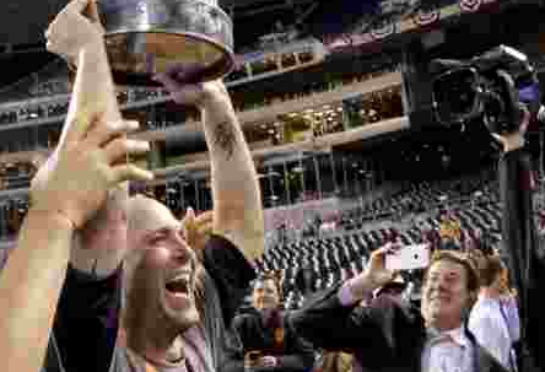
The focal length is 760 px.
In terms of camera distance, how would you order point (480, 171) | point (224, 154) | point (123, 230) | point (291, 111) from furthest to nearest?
1. point (291, 111)
2. point (480, 171)
3. point (224, 154)
4. point (123, 230)

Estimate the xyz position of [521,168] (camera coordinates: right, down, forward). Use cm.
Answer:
(105, -7, 318)

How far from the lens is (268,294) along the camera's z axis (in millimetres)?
7000

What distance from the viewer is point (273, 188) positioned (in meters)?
38.8

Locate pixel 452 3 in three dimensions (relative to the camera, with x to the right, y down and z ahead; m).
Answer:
(7.84, -7.98, 32.69)

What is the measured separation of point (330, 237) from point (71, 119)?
27725 mm

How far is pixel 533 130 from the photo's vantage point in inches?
139

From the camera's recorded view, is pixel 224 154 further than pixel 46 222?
Yes

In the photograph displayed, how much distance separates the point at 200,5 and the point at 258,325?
517 centimetres

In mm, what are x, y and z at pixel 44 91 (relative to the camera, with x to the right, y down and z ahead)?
(-12813, -5351, 42857)

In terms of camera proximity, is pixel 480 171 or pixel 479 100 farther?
pixel 480 171

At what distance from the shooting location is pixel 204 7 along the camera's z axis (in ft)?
5.54

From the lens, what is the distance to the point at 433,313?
3694mm

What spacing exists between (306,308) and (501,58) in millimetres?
1422

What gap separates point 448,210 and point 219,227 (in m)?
23.4

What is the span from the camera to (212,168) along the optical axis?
2531 mm

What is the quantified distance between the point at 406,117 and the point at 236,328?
2899cm

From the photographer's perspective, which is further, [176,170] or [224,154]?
[176,170]

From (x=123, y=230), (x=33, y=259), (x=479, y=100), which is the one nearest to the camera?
(x=33, y=259)

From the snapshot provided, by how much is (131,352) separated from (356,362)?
6.40 feet

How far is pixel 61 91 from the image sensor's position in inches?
1681

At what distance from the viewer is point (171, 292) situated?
2.00m

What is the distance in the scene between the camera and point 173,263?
6.57 ft
